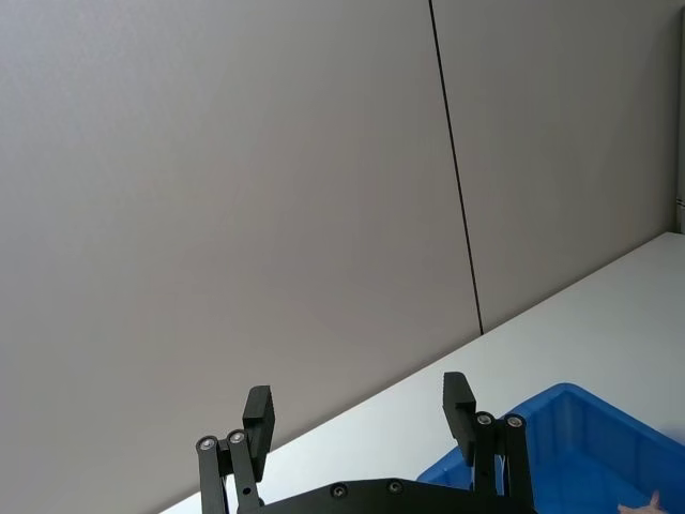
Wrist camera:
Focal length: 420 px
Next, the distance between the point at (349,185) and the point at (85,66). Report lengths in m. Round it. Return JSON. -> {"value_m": 0.26}
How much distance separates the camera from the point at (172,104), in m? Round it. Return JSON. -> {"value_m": 0.36}
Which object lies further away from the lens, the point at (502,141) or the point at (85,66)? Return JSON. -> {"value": "point at (502,141)"}
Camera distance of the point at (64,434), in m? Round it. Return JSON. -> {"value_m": 0.37}
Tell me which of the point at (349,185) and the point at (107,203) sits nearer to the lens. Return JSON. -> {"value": "point at (107,203)"}
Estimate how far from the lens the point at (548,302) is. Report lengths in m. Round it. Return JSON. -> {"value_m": 0.62}
